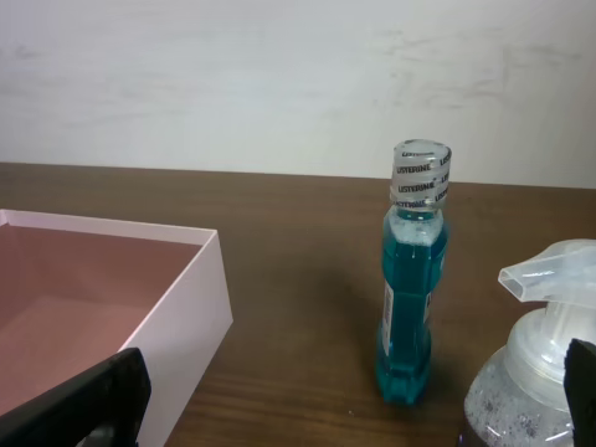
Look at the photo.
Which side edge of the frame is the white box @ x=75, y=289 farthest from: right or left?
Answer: Right
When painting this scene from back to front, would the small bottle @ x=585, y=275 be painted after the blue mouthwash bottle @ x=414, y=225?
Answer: Yes
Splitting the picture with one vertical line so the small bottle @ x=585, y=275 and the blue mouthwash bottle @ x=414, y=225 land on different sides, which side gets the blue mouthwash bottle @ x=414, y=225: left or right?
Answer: Left
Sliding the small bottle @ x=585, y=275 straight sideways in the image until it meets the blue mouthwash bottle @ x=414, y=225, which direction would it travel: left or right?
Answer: Left
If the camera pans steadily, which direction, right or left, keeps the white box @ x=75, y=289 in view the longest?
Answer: Left
